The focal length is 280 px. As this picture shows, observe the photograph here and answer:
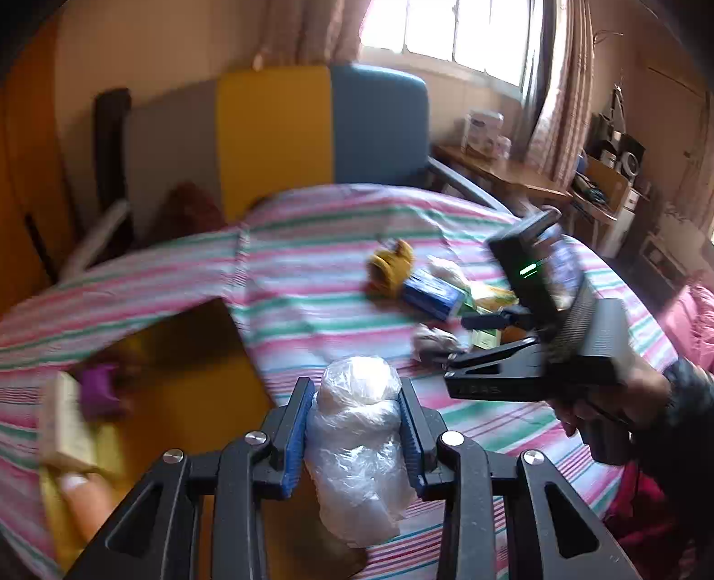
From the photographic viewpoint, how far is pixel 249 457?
0.061 metres

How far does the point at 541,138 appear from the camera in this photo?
3.945 ft

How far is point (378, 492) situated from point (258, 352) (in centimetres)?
24.3

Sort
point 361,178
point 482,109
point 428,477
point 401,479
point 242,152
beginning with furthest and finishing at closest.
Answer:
point 482,109, point 361,178, point 242,152, point 401,479, point 428,477

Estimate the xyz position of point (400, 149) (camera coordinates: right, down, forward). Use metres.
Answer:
(0.160, -0.524, 0.939)

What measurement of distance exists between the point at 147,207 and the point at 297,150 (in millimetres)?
580

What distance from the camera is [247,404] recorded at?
240mm

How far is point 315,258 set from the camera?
0.429m

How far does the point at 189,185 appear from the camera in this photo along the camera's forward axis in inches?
30.56

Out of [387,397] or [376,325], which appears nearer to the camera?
[387,397]

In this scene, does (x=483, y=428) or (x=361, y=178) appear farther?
(x=361, y=178)

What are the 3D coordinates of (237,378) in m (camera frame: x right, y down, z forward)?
(-0.124, 0.090, 0.260)

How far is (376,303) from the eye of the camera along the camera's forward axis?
36.5cm

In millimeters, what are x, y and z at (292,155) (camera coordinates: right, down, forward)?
(-213, -456, 851)

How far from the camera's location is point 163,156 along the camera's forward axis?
28.05 inches

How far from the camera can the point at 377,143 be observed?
0.908 meters

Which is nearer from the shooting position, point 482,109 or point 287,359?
point 287,359

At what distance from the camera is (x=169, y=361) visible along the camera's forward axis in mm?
264

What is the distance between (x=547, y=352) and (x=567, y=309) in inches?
1.25

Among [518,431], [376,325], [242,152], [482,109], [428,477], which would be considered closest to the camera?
[428,477]

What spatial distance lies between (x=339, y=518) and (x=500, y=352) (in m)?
0.151

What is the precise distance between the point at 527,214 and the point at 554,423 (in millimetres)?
1024

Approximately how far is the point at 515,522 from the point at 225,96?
107.3 cm
